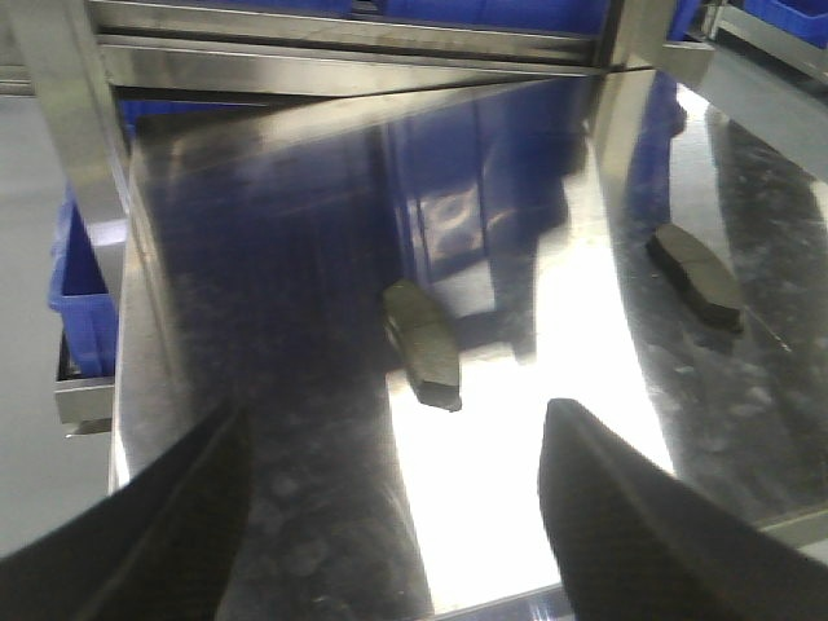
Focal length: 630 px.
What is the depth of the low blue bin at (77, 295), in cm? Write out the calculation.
Real size ≈ 21.4 cm
Opposite edges: (56, 238), (108, 375)
Size in the image = √((108 - 56)² + (375 - 238)²) = 147 px
Depth = focal length · real size / size in the image = 630 · 21.4 / 147 = 91.7 cm
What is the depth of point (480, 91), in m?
0.729
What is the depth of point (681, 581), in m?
0.069
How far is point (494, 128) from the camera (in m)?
0.658
